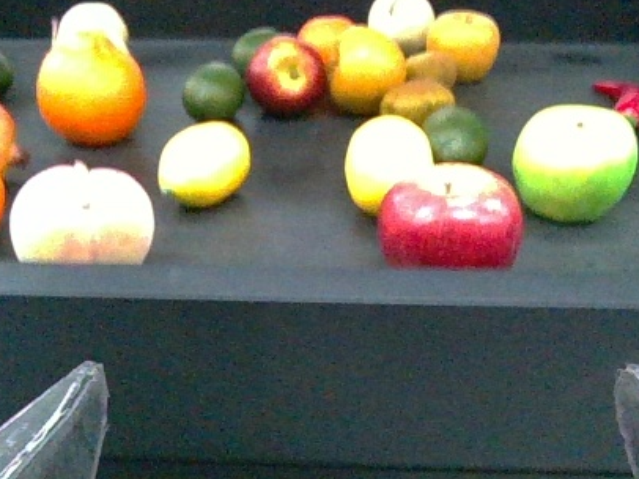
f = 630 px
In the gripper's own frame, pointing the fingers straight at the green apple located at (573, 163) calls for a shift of 17.5 cm right and 9.5 cm down.
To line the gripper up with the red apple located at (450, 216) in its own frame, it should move 7.2 cm right and 9.0 cm down.
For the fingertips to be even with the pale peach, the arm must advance 23.3 cm.
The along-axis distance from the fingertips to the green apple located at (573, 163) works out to 32.6 cm.
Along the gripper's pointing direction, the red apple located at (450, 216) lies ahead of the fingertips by 23.5 cm.
